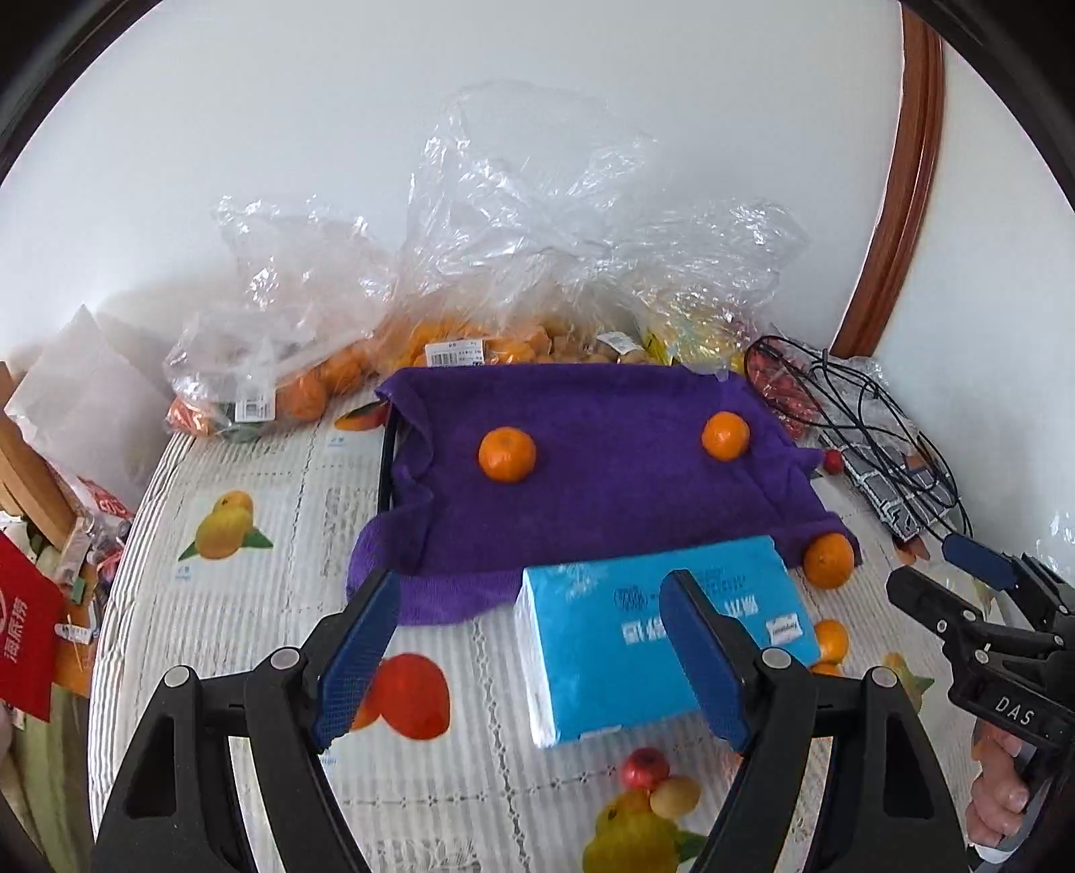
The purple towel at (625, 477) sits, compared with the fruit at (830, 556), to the left in the photo.
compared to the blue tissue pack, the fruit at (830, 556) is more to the right in this shot.
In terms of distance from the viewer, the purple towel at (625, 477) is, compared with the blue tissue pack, farther.
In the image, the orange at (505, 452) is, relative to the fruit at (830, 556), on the left.
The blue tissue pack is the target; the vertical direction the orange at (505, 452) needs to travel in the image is down.
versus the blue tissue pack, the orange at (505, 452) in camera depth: farther
